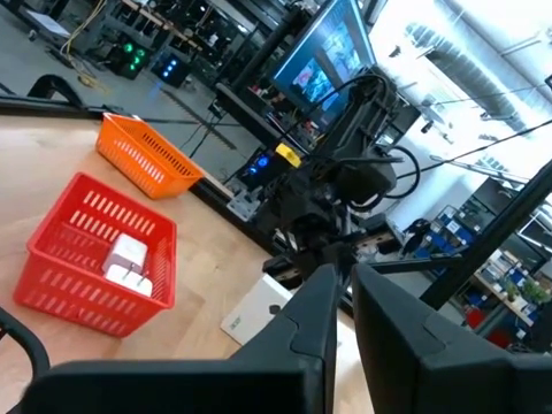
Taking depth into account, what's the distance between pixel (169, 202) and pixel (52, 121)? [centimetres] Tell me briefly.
The distance is about 20.1 cm.
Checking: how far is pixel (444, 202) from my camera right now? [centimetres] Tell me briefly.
It's about 394.6 cm away.
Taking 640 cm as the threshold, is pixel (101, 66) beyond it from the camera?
No
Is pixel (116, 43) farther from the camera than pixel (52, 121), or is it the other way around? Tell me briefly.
Pixel (116, 43) is further.
